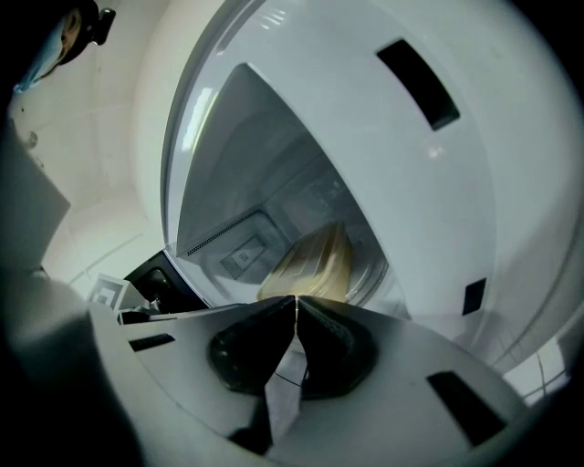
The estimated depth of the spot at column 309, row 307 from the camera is 8 centimetres.
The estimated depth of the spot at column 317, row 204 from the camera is 33 centimetres.
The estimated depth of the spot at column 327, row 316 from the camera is 7 centimetres.
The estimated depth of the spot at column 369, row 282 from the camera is 13 centimetres.
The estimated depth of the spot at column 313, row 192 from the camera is 32 centimetres.
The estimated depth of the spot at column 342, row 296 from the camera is 14 centimetres.
